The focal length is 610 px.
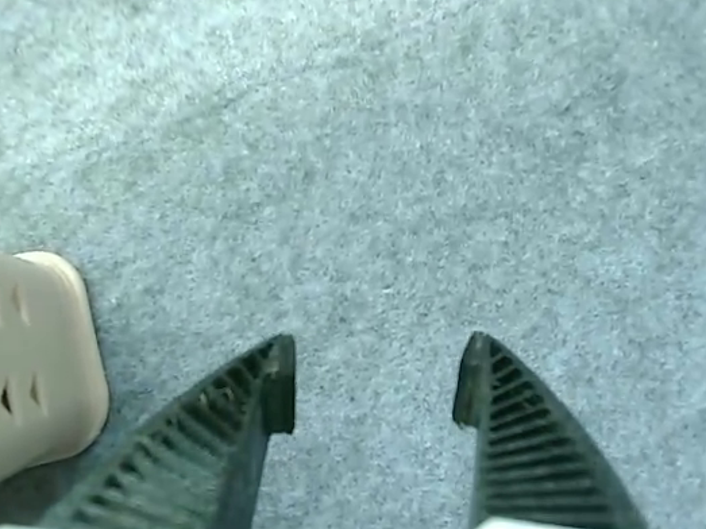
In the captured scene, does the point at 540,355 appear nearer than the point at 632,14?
Yes

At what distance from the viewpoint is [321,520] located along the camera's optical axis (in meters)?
0.206

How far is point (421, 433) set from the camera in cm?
21.1

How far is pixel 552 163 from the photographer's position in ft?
0.749

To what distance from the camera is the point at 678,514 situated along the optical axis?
20.9 cm

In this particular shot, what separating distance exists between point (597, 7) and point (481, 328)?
0.136 m

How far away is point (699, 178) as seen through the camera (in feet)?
0.751

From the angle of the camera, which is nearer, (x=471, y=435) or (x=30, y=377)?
(x=30, y=377)

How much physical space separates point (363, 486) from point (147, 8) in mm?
195

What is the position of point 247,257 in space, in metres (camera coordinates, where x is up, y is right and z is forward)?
(0.003, -0.038, 0.218)

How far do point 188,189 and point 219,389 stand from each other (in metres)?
0.123

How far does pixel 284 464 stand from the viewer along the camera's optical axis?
0.682 feet

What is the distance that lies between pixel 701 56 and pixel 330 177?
0.499ft

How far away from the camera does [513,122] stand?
0.231 meters

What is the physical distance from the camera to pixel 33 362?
0.553ft

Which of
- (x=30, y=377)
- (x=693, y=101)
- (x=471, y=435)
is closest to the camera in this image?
(x=30, y=377)

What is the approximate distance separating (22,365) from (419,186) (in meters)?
0.141

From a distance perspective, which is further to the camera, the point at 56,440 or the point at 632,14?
the point at 632,14

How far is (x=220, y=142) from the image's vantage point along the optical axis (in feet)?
0.739

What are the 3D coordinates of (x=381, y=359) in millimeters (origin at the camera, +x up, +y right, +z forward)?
(-33, 10, 214)

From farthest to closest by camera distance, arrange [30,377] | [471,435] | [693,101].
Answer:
[693,101]
[471,435]
[30,377]

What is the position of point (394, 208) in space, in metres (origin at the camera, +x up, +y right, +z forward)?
(0.021, 0.015, 0.223)

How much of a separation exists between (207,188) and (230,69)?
4.8cm
